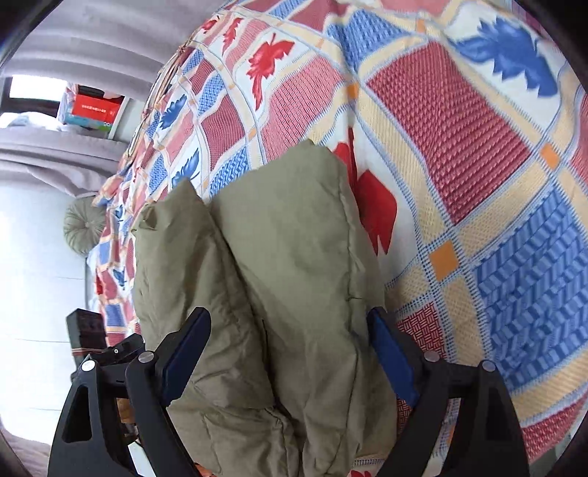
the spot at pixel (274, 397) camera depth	13 cm
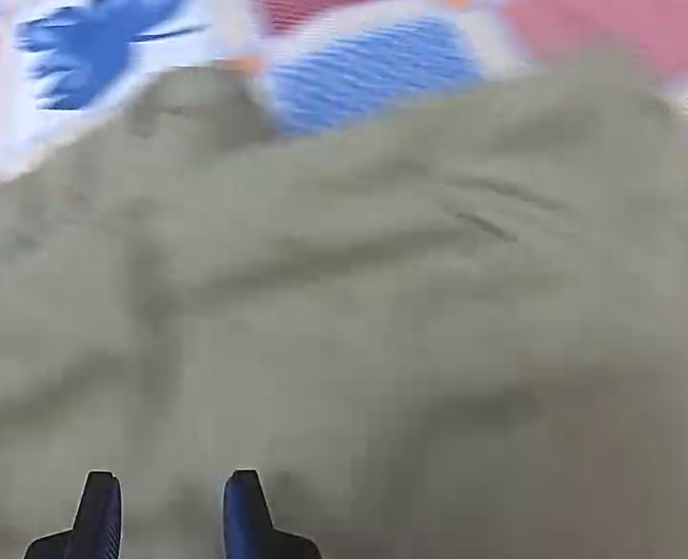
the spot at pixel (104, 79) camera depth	31 cm
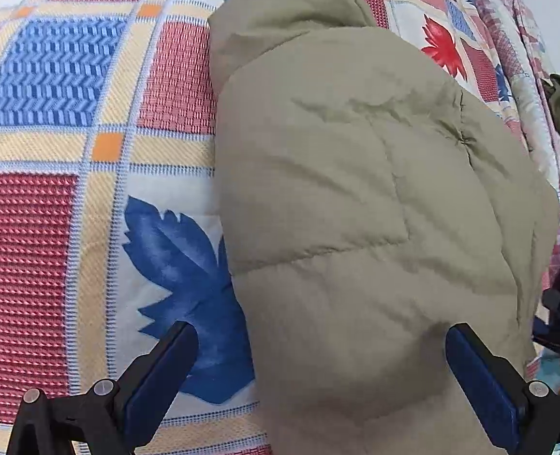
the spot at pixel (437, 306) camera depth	12 cm
